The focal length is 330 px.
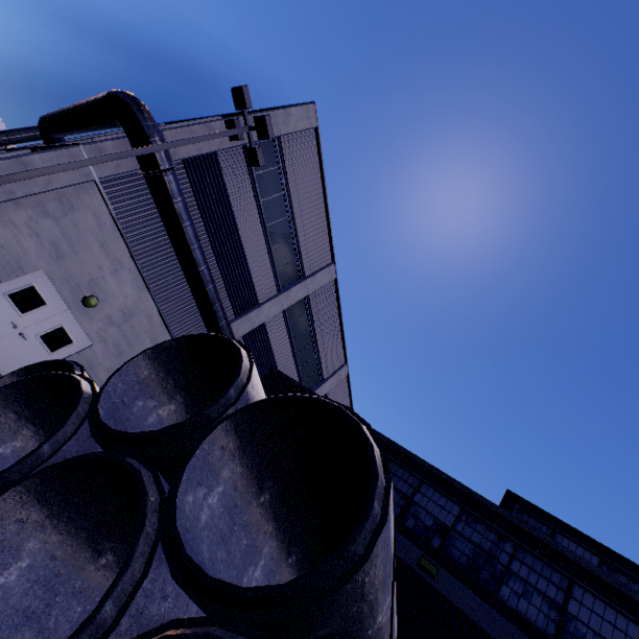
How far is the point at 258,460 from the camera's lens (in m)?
4.17

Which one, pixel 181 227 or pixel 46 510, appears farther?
pixel 181 227

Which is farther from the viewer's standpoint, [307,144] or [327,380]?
[327,380]

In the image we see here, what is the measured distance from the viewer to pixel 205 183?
13.2m

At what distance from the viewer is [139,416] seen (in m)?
4.98

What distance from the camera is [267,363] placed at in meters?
18.8

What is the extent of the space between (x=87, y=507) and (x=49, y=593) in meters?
0.98

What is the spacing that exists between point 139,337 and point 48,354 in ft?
9.17

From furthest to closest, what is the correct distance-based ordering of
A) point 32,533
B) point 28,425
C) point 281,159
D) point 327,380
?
point 327,380
point 281,159
point 28,425
point 32,533

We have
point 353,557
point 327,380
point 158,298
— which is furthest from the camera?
point 327,380

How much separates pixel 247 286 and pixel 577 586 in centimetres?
1496

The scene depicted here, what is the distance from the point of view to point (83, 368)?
6.57 meters

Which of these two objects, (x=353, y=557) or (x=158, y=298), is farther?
(x=158, y=298)

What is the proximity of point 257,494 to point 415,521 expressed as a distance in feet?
22.4

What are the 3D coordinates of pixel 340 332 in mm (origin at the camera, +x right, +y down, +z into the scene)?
(1494, 900, 22906)

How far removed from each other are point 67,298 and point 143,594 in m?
11.4

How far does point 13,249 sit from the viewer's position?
32.3 feet

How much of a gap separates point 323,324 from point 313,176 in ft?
28.3

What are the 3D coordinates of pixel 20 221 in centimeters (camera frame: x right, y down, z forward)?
(-860, -281, 980)

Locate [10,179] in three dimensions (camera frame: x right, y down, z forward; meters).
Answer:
(-7.18, -3.27, 7.95)

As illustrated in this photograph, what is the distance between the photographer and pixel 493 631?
7080 millimetres

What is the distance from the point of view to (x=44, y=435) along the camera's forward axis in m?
5.23

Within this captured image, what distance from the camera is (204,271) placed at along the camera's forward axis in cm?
1273
